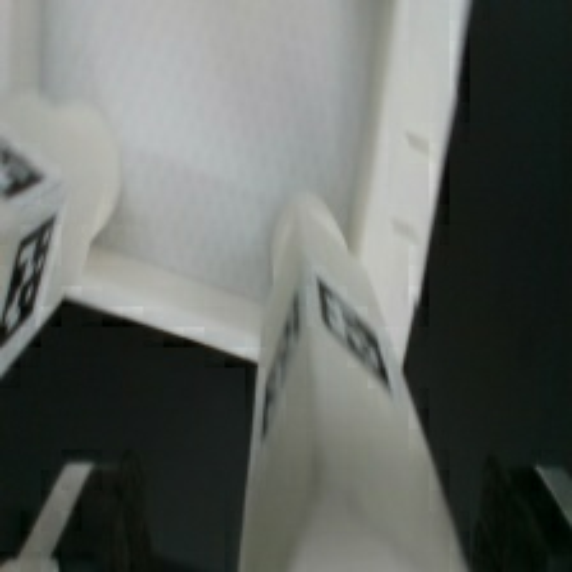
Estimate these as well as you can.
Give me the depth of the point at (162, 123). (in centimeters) The point at (162, 123) sits about 17.8 centimeters away.
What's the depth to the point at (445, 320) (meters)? Somewhere near 0.209 meters.
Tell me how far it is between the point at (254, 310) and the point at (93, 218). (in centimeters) Close to 7.0 centimeters.
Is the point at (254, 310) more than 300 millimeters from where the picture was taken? No
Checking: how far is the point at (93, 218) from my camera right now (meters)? 0.154 meters, roughly.
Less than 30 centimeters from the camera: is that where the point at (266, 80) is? Yes
